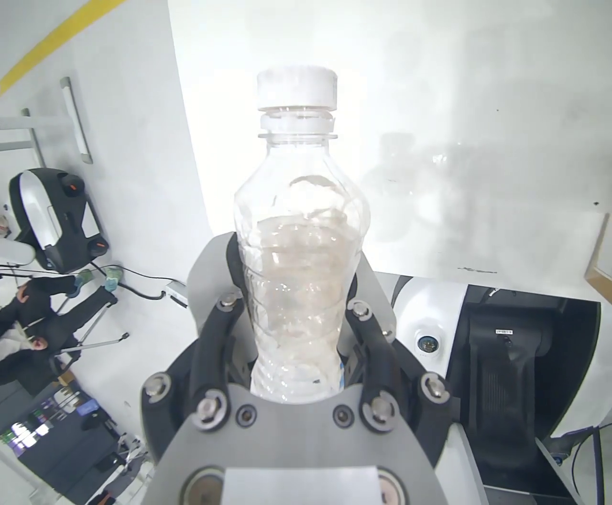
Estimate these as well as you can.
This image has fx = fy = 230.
how far is the surface at column 103, row 196 from the white cap @ column 296, row 92 in real life
I need it in metres. No need to be exact.

Approximately 1.86 meters.

Is the white cap @ column 296, row 92 less than 0.1 meters away from where the picture was taken? Return a boolean.

True

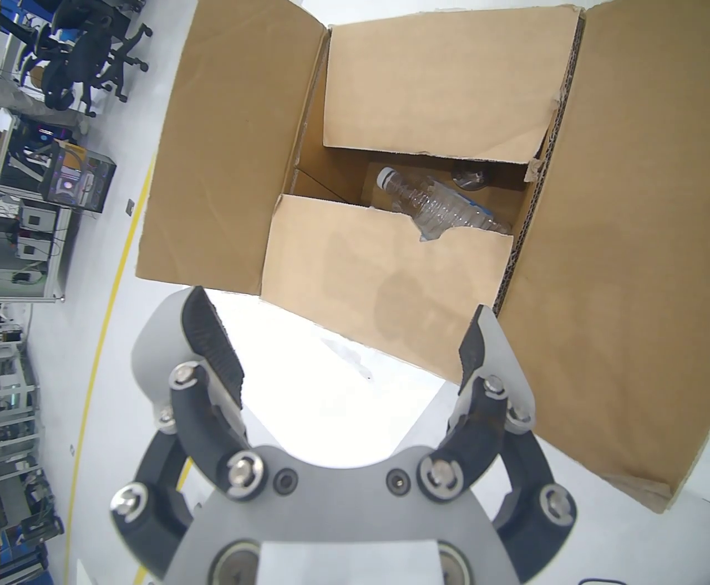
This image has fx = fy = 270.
how far is the surface at column 292, row 117 from the surface at column 303, row 376 in real life
I need it in metres. No need to be exact.

Approximately 0.39 meters.

Is the surface at column 540, row 493 less than 0.029 meters away from where the picture was taken? Return a boolean.

False

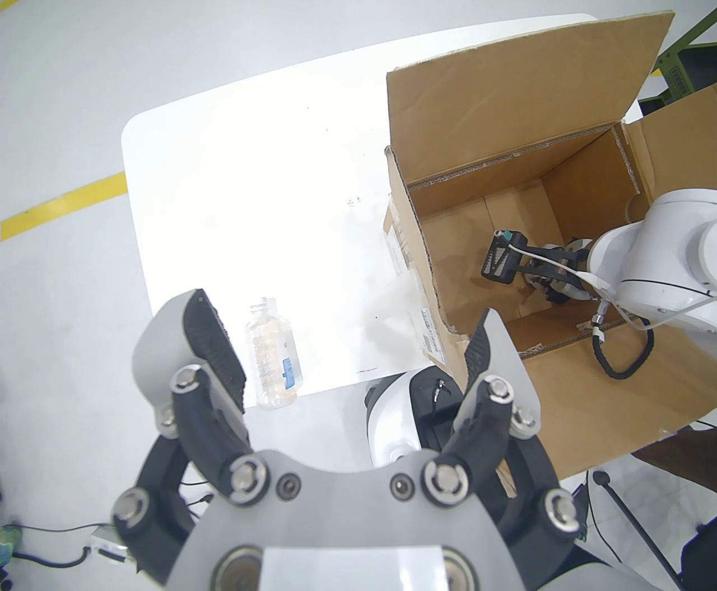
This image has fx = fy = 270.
how far is the box @ column 504, row 101 from the surface at column 343, row 310 in real life
I need it in metres. No need to be exact.

Approximately 0.35 meters.

Is the box @ column 504, row 101 less than 0.4 meters away from where the picture was taken? Return a boolean.

True

